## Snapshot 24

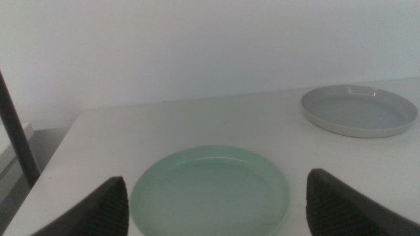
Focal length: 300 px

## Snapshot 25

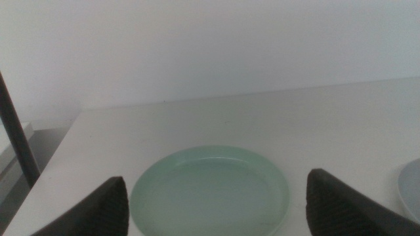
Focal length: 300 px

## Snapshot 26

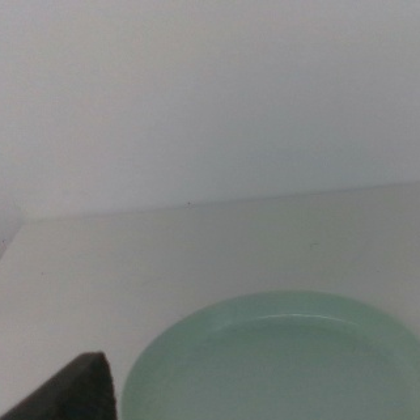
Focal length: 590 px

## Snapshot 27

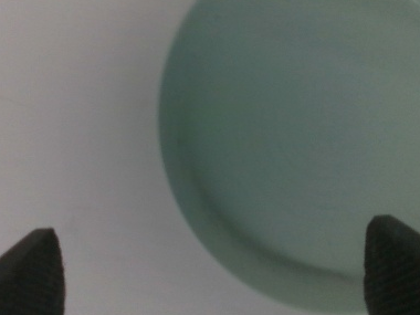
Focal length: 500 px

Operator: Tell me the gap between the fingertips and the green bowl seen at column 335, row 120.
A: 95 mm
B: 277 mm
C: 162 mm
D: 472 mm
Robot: C
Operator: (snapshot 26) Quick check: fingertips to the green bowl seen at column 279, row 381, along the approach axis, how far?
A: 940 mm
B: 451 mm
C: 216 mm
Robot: C
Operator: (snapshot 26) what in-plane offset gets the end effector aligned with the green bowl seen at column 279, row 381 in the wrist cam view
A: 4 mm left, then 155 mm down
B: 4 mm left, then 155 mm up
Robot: A
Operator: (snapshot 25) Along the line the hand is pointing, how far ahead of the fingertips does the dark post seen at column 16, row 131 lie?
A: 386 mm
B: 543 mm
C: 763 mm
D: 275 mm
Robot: D
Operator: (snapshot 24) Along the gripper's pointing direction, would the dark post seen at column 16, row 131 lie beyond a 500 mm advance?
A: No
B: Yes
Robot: A
